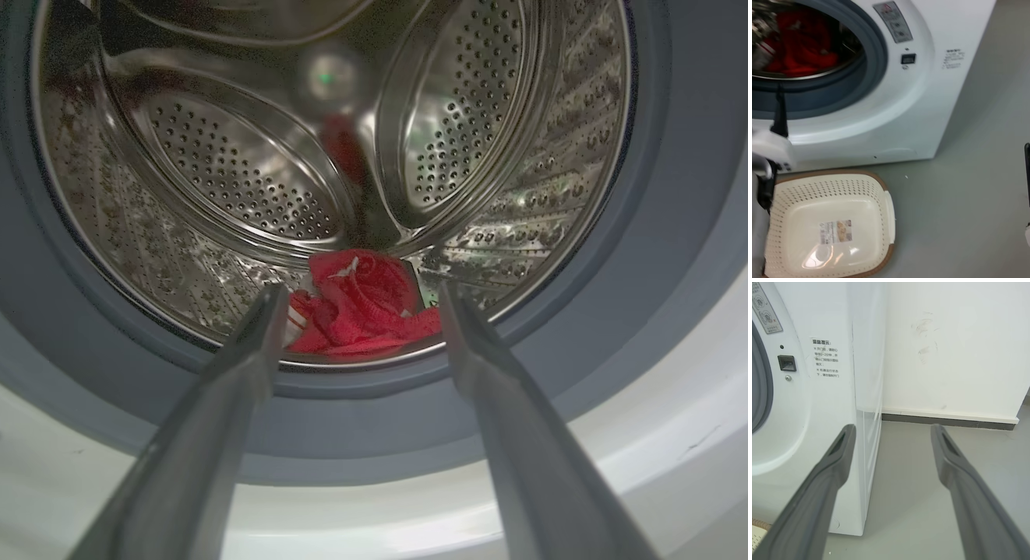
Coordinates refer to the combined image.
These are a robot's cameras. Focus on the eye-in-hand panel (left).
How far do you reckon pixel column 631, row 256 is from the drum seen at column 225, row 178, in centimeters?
48.0 centimeters
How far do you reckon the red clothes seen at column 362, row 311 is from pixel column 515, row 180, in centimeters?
29.5 centimeters
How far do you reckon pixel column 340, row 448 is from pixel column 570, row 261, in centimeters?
18.6 centimeters
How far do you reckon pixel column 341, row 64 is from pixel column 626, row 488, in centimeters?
48.7 centimeters
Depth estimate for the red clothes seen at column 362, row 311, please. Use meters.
0.376 meters
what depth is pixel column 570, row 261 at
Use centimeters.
24.2 centimeters
